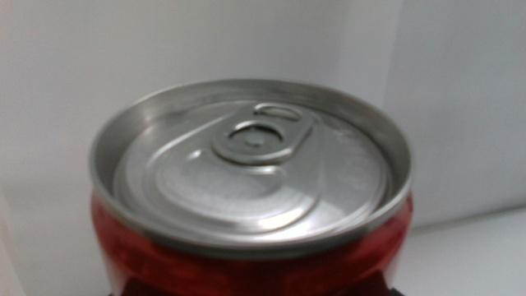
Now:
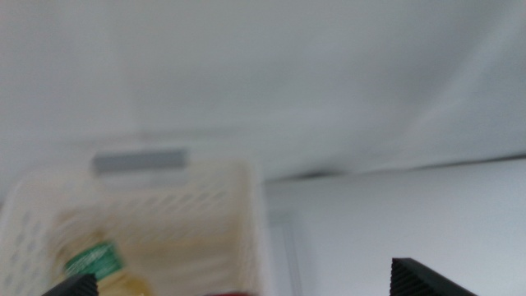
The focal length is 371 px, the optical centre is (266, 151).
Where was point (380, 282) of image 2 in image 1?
out of view
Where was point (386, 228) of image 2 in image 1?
out of view
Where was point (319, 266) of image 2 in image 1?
out of view
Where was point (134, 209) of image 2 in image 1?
out of view
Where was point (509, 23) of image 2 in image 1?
out of view
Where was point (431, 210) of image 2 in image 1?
out of view
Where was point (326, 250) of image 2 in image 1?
out of view
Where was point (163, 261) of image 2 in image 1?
out of view
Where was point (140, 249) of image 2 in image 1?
out of view
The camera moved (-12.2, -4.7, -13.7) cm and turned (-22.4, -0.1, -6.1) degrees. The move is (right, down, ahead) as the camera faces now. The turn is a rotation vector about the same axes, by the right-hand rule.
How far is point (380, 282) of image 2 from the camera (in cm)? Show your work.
Match in image 1: out of view, so can't triangulate
Depth ~ 37.8 cm
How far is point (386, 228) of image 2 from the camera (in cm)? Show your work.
Match in image 1: out of view, so can't triangulate
Depth ~ 40.5 cm
